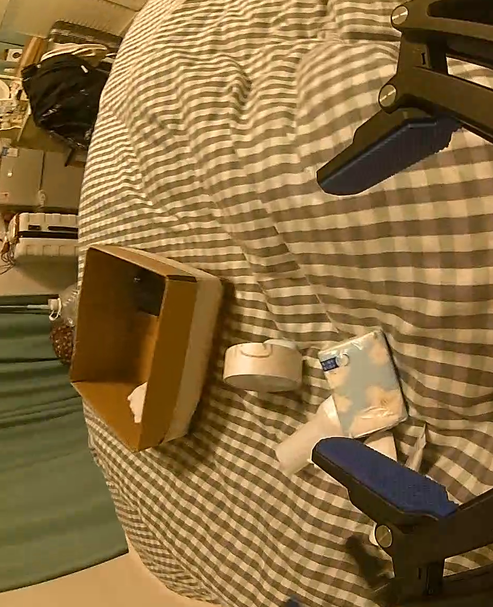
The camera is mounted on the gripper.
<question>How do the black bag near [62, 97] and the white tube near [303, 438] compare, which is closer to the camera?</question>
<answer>white tube</answer>
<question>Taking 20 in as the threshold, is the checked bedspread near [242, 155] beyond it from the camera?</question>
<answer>No.</answer>
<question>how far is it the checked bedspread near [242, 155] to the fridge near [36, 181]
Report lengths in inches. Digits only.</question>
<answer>74.6</answer>
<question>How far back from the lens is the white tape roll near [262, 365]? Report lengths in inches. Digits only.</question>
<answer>10.9</answer>
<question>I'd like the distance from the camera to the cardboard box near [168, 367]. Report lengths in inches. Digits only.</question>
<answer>13.0</answer>
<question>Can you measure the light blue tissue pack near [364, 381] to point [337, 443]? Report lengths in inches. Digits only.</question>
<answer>5.0</answer>
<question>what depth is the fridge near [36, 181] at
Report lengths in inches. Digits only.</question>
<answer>61.5</answer>
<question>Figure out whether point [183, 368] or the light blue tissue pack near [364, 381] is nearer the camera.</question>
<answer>light blue tissue pack near [364, 381]</answer>
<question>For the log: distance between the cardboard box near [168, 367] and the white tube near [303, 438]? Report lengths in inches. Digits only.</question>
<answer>6.1</answer>
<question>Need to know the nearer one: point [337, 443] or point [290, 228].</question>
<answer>point [337, 443]</answer>
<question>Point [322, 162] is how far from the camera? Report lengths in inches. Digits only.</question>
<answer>7.8</answer>
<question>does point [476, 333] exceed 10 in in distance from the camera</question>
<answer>No.</answer>
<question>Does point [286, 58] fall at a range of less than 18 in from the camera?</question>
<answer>Yes.</answer>
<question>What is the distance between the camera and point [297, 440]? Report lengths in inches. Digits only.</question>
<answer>10.5</answer>
